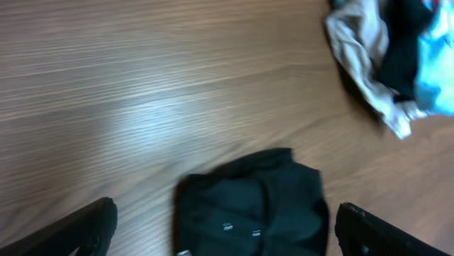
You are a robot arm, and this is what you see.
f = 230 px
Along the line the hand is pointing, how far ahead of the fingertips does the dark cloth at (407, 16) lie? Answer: ~32.1 cm
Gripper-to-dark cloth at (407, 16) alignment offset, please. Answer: 27.7 cm right, 7.2 cm up
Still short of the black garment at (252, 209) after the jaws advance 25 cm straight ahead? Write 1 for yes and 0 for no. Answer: 0
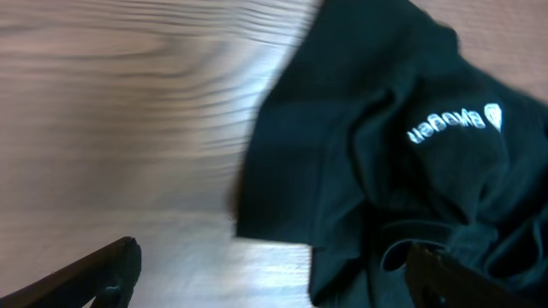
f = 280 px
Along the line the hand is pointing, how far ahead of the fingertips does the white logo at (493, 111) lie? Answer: ~10.2 cm
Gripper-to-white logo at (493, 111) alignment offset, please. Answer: 14.3 cm right, 1.9 cm up
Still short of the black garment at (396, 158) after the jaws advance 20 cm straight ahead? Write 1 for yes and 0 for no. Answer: 0
